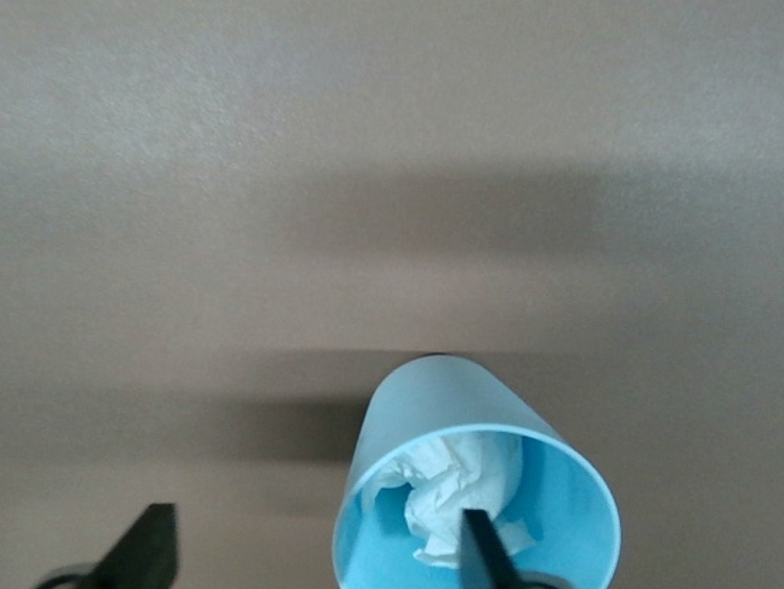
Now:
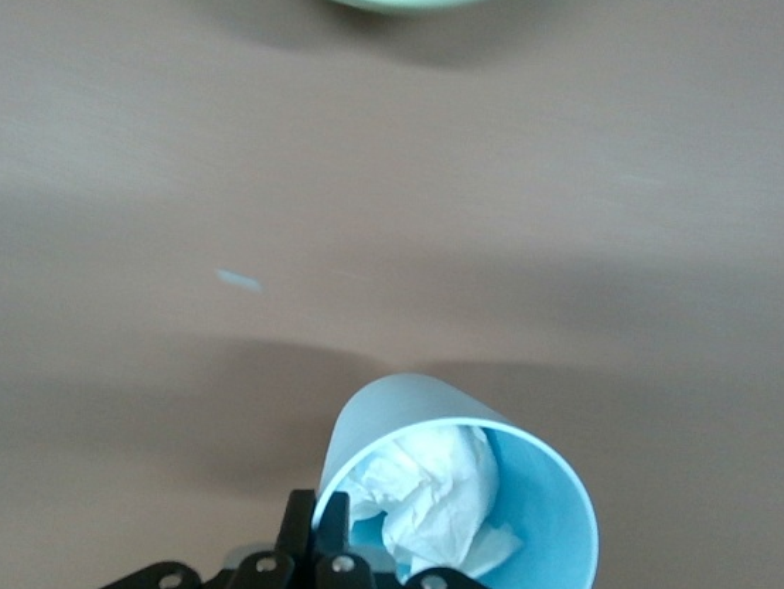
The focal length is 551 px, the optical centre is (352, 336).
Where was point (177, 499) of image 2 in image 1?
[771, 535]
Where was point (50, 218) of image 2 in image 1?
[694, 240]
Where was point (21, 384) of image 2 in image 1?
[624, 426]
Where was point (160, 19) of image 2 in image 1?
out of view
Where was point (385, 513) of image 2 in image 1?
moved
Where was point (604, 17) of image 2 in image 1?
out of view
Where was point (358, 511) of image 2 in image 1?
moved
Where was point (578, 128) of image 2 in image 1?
out of view
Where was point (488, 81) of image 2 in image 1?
out of view
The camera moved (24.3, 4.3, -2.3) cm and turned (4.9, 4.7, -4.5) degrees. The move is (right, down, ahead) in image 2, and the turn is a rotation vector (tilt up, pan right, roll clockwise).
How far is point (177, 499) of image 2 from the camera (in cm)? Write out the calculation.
Match in image 1: (771, 535)
Lens distortion: small
Without the rotation = (771, 535) rotated by (-4.9, -4.7, 4.5) degrees = (699, 608)
Parallax in x = 699 - 177 = 522 px
Pixels from centre = 699 - 352 = 347 px
Depth = (focal length * move right - pixels from centre * move ahead) / parallax = (551 * 24.3 - 347 * (-2.3)) / 522 = (13389.3 - (-798.1)) / 522 = 14187.4 / 522 = 27.2 cm
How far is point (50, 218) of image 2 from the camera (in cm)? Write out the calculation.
Match in image 1: (694, 240)
Lens distortion: small
Without the rotation = (694, 240) rotated by (-4.9, -4.7, 4.5) degrees = (636, 315)
Parallax in x = 636 - 50 = 586 px
Pixels from centre = 636 - 352 = 284 px
Depth = (focal length * move right - pixels from centre * move ahead) / parallax = (551 * 24.3 - 284 * (-2.3)) / 586 = (13389.3 - (-653.2)) / 586 = 14042.5 / 586 = 24.0 cm
